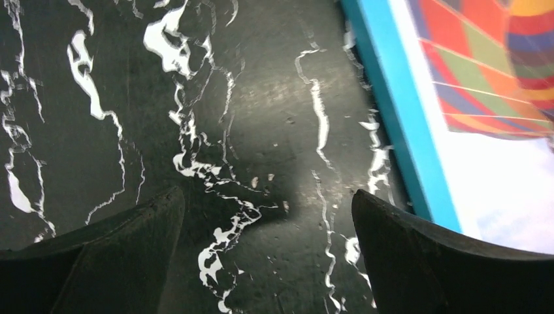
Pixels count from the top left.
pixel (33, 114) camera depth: 169 mm
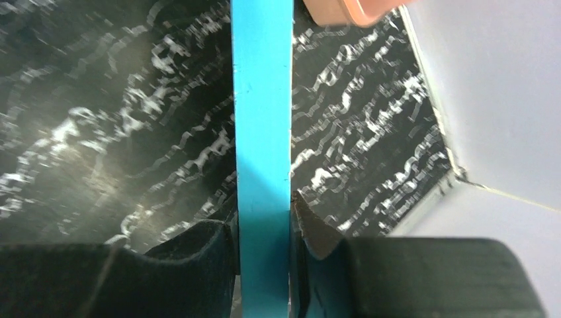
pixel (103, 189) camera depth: 363 mm
